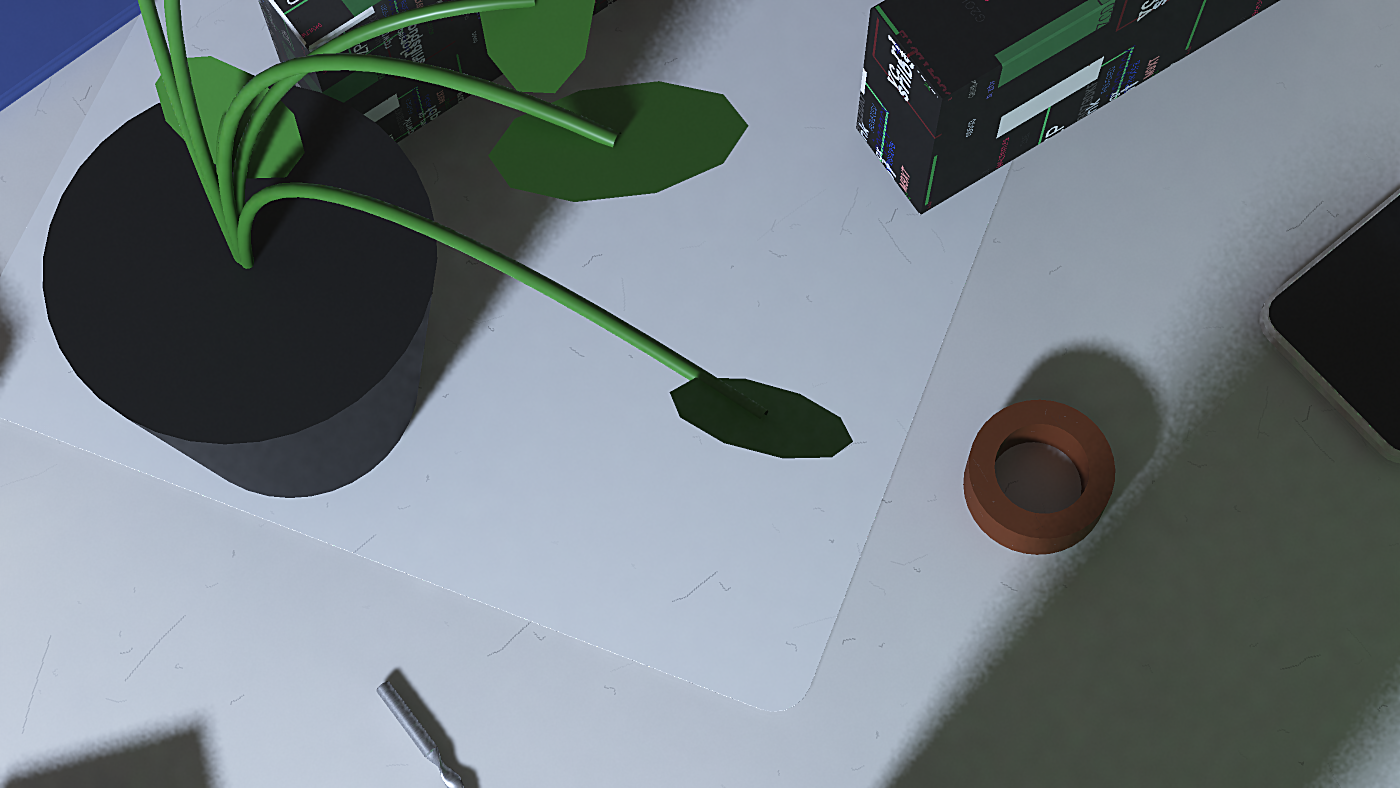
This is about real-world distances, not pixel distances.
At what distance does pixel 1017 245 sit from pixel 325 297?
0.262 metres

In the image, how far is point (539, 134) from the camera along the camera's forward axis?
21.12 inches

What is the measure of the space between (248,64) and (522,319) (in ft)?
0.477

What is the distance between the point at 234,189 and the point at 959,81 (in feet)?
0.791

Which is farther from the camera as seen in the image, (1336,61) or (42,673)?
(1336,61)

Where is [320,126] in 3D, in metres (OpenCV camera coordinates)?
(-0.120, -0.084, 0.764)

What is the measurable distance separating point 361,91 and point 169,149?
0.093 m

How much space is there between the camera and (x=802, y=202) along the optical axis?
0.875 meters

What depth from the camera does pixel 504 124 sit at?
34.89 inches

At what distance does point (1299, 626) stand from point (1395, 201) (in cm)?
16.1

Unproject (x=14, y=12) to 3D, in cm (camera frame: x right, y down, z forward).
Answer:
(-25.3, -14.1, 89.3)

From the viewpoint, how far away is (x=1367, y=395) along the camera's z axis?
839mm

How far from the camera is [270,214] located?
754 mm

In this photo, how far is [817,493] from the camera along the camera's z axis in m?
0.837

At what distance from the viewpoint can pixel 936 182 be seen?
2.795ft

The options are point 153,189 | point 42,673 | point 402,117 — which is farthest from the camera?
point 402,117

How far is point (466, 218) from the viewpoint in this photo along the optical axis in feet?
2.865

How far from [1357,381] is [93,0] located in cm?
47.7

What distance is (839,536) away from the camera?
0.831 m

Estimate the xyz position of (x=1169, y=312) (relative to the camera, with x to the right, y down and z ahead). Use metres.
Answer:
(0.166, -0.029, 0.859)

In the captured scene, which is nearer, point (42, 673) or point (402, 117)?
point (42, 673)

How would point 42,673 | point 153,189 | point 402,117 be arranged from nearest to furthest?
point 153,189, point 42,673, point 402,117
